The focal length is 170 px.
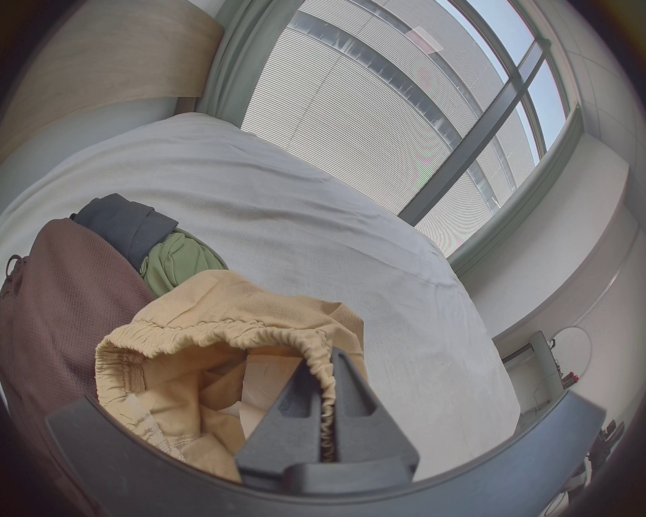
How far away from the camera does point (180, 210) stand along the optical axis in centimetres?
23.7

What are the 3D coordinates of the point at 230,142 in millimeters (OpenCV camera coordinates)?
(-343, -429, 528)

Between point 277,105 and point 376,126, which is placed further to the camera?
point 376,126

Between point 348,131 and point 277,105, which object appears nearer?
point 277,105

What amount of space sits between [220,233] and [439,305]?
69.6 centimetres

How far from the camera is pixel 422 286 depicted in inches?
22.62

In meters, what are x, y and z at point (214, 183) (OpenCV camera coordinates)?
(-0.240, -0.165, 0.330)

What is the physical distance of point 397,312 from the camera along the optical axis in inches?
15.04

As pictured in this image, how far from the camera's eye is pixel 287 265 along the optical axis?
0.30 m

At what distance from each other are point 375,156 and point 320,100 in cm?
49.8

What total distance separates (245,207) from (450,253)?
6.403ft

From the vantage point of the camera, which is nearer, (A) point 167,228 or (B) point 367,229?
(A) point 167,228

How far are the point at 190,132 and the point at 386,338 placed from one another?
0.84 m

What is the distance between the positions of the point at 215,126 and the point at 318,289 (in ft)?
2.75

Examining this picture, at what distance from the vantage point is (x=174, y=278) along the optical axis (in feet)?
0.47

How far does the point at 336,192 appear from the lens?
745mm

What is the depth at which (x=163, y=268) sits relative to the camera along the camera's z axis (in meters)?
0.14

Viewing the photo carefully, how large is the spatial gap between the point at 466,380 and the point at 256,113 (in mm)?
1470

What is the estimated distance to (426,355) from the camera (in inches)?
13.23

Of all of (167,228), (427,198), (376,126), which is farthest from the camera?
(427,198)

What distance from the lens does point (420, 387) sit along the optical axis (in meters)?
0.27

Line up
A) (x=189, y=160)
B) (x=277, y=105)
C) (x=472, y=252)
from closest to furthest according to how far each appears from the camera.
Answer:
(x=189, y=160) → (x=277, y=105) → (x=472, y=252)

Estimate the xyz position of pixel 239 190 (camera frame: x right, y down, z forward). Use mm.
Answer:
(-192, -157, 363)
